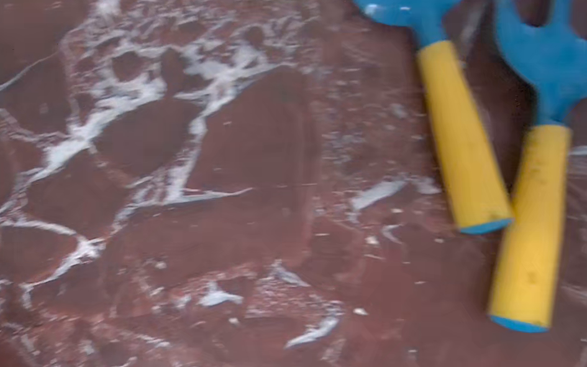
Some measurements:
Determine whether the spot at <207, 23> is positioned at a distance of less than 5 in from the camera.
no
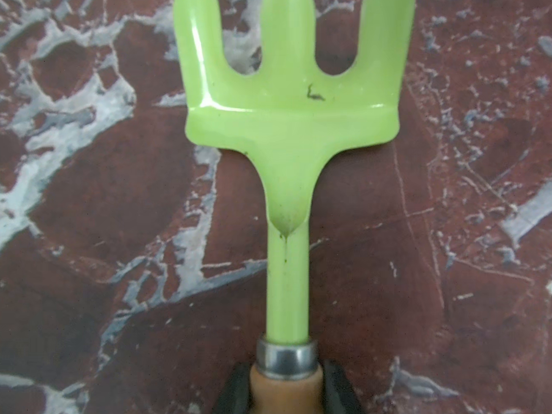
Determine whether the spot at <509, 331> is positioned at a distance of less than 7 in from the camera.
yes
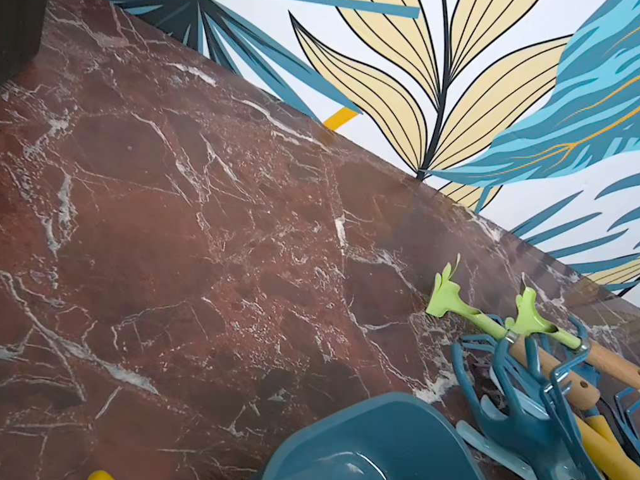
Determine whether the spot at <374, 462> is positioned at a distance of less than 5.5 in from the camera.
no
